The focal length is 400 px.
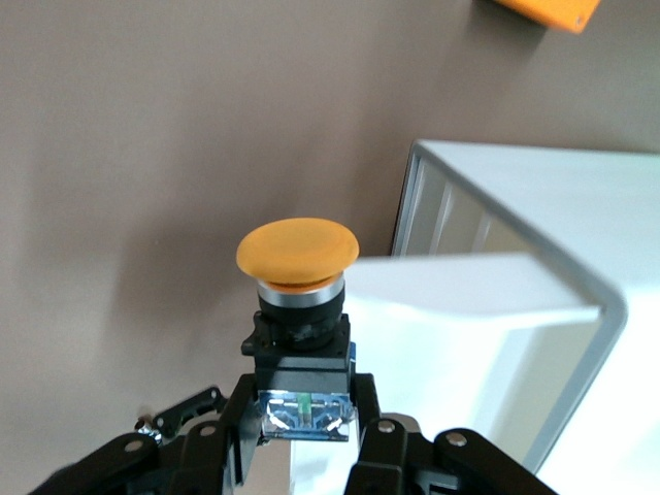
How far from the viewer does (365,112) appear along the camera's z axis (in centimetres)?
40.6

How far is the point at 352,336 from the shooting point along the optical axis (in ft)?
0.820

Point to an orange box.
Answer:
(546,11)

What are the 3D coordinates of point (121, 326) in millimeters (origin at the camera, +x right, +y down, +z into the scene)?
(-263, 96, 493)

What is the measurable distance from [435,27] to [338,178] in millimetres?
173

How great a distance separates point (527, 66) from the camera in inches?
16.04

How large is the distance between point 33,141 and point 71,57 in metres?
0.089

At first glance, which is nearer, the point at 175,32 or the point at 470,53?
the point at 175,32

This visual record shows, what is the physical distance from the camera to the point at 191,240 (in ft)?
1.466

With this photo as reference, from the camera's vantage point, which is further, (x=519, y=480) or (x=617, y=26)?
(x=617, y=26)

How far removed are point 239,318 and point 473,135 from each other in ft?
1.179

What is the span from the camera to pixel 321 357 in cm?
13.7

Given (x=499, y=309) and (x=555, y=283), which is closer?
(x=499, y=309)

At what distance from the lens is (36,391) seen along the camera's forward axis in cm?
52.7

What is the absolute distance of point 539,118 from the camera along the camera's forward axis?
441 mm

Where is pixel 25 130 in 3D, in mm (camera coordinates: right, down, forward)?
(-278, -107, 357)

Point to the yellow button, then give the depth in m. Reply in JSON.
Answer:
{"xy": [298, 253], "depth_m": 0.126}

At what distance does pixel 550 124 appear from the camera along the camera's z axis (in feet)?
1.469

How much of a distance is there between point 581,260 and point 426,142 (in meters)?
0.244
